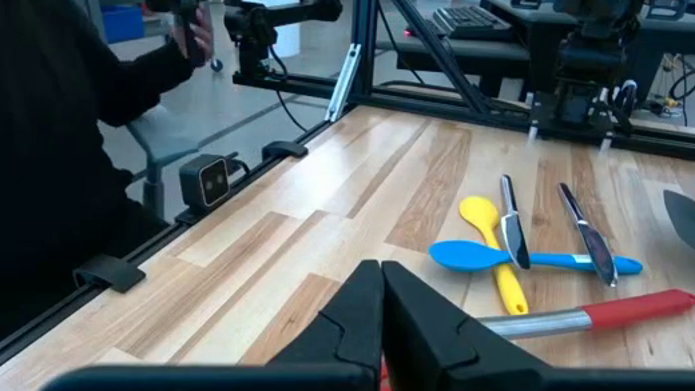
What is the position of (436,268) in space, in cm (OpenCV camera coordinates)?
(8.2, 6.8, 40.2)

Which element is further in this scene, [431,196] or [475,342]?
[431,196]

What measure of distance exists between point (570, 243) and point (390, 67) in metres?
0.645

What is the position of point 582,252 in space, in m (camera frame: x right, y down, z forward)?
(0.234, 0.057, 0.435)

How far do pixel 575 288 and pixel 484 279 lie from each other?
0.080 meters

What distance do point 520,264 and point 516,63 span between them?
0.752 metres

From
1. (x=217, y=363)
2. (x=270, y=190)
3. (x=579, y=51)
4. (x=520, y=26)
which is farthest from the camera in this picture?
(x=520, y=26)

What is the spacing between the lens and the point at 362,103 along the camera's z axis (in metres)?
0.817

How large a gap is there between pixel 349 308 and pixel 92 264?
37.0cm

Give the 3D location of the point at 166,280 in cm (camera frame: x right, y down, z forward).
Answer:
(-15.6, 7.4, 37.0)

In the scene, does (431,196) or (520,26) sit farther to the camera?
(520,26)

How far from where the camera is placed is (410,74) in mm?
1018

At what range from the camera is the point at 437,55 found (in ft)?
2.401

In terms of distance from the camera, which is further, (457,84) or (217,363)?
(457,84)

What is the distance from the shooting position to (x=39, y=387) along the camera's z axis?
274 millimetres

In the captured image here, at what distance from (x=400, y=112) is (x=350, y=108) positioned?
8.9cm

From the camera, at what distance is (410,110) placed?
79.0cm

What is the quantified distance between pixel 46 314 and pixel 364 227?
288mm

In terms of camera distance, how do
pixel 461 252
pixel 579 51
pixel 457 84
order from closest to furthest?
pixel 461 252 < pixel 579 51 < pixel 457 84

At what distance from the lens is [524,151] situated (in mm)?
657

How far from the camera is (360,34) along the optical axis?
2.500 feet

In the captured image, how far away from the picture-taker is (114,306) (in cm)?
34.1

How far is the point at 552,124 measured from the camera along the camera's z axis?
0.703 meters
